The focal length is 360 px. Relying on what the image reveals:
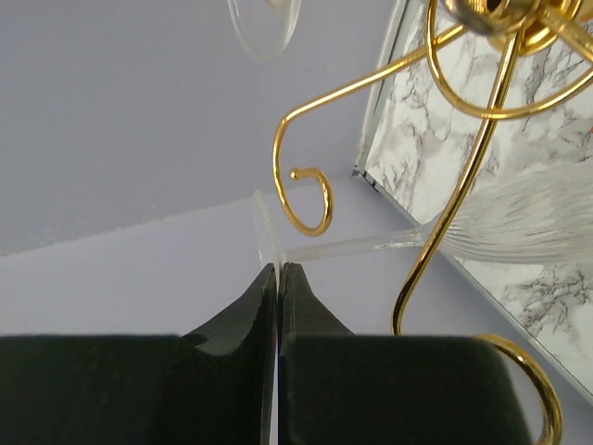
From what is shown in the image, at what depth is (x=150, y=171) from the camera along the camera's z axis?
1.685 ft

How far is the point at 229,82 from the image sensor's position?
486 mm

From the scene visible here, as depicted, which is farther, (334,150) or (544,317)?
(334,150)

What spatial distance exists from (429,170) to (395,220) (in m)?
0.129

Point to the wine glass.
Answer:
(528, 222)

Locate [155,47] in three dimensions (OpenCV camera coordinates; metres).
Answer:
(-0.167, -0.207, 0.416)

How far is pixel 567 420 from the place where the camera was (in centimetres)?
41.4

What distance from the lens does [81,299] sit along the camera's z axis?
44.9 cm

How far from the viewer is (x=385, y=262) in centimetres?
56.4

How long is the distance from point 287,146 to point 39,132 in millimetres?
340

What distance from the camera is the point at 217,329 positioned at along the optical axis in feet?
0.266

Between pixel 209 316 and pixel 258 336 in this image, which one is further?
pixel 209 316

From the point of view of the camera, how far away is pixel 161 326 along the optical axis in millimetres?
438

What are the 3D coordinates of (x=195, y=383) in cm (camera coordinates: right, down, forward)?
(-1.1, 1.6, 3.7)

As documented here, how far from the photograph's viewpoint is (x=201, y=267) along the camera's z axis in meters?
0.513

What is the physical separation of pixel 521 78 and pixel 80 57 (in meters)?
0.478

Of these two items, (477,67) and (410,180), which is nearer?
(477,67)

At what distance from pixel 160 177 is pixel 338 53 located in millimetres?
319
